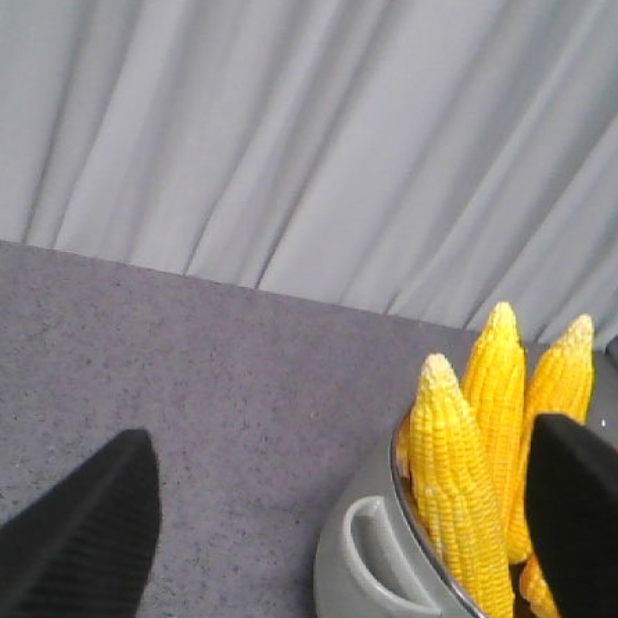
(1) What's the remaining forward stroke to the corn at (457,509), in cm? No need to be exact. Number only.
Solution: 20
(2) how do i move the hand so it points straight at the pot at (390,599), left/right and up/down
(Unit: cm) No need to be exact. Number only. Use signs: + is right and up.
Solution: (+3, -19)
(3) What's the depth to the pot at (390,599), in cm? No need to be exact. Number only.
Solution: 33
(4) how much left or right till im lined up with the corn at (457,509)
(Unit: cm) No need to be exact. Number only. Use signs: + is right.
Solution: +7
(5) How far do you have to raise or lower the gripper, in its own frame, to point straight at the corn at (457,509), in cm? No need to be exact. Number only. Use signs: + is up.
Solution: -18
